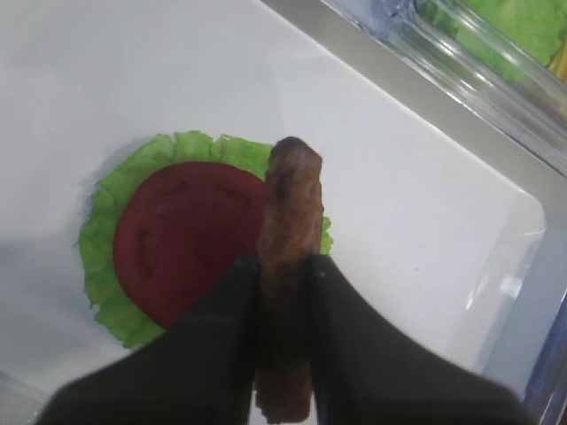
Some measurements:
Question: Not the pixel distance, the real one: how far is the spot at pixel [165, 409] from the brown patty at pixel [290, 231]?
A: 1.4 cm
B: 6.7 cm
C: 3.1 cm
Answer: B: 6.7 cm

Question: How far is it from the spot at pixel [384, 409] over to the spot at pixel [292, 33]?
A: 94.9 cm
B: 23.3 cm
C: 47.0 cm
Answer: B: 23.3 cm

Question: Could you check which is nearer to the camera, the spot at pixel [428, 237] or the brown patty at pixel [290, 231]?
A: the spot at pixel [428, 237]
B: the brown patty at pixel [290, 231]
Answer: B: the brown patty at pixel [290, 231]

